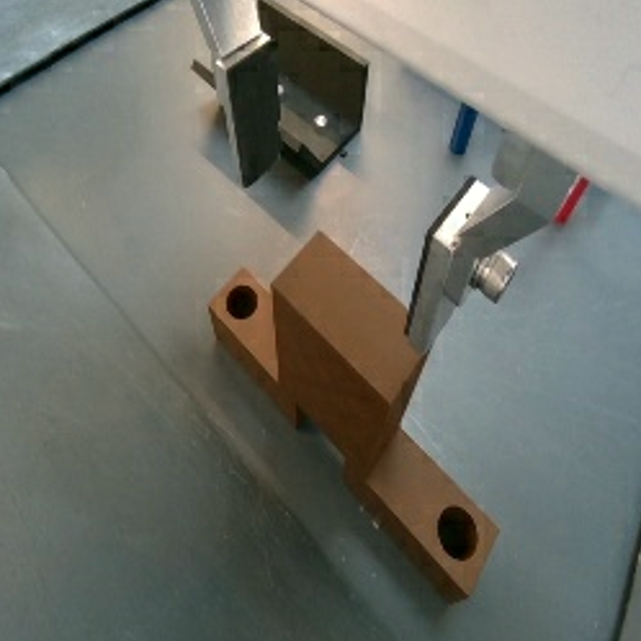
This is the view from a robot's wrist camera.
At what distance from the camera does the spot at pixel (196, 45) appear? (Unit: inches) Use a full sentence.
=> Measured from the camera, the spot at pixel (196, 45) is 15.9 inches away.
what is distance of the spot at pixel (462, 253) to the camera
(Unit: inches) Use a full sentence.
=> From where the picture was taken, the spot at pixel (462, 253) is about 4.3 inches away.
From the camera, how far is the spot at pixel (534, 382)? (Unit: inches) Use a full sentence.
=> In camera coordinates, the spot at pixel (534, 382) has a depth of 10.4 inches.
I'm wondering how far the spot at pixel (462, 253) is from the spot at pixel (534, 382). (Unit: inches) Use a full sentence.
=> Between the spot at pixel (534, 382) and the spot at pixel (462, 253), the distance is 7.5 inches.
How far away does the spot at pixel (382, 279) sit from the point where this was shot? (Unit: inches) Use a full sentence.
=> From the lens, the spot at pixel (382, 279) is about 11.5 inches away.
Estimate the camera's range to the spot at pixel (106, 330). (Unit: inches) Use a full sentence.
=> The distance from the camera to the spot at pixel (106, 330) is 9.4 inches.
